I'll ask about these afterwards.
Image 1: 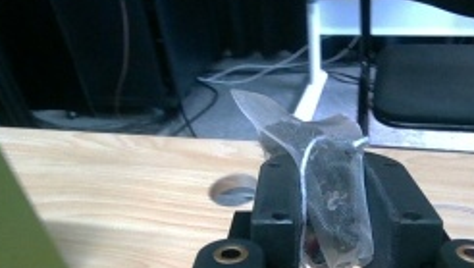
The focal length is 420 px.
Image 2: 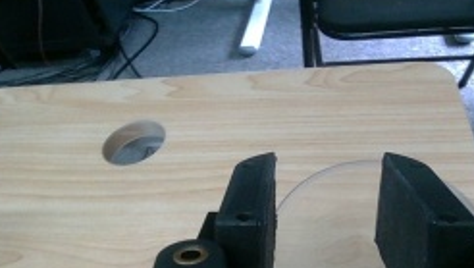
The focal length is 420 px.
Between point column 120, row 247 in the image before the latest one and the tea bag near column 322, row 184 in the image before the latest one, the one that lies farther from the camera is point column 120, row 247 in the image before the latest one.
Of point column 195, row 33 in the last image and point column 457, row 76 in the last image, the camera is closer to point column 457, row 76 in the last image.
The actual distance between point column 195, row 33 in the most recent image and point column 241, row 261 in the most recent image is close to 68.7 inches.
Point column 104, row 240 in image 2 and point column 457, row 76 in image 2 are 48.1 inches apart.
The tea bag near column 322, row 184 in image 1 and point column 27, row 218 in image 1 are 10.1 inches apart.
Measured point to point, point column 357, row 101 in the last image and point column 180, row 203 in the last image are 6.1 inches apart.
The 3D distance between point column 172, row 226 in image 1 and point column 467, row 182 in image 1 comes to 10.7 inches.
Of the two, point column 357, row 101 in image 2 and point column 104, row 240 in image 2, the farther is point column 357, row 101 in image 2.
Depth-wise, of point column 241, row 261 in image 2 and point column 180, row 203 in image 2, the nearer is point column 241, row 261 in image 2.
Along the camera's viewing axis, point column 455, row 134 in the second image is 10.8 inches out.
